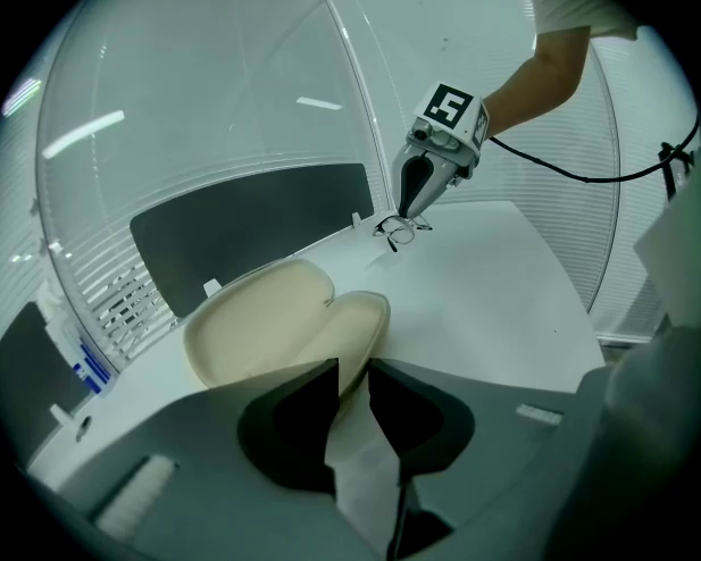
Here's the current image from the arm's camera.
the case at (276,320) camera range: 0.162 m
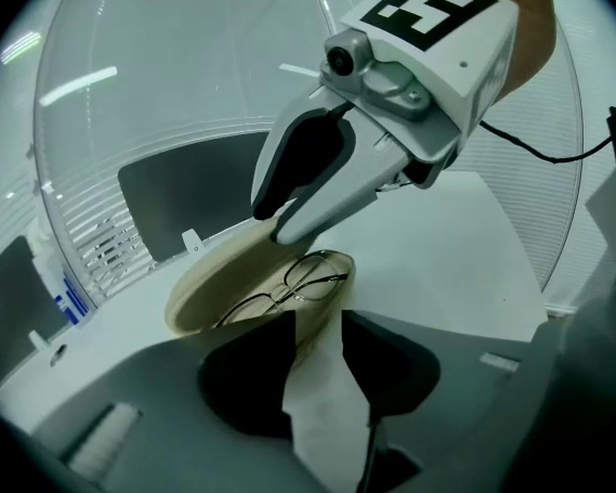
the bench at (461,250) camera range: 0.159 m
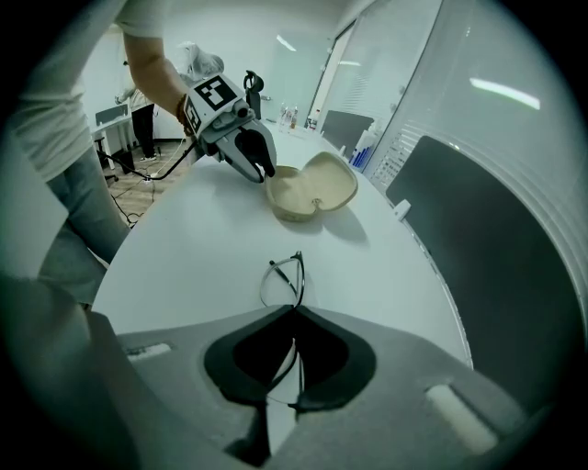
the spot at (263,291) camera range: 0.142 m
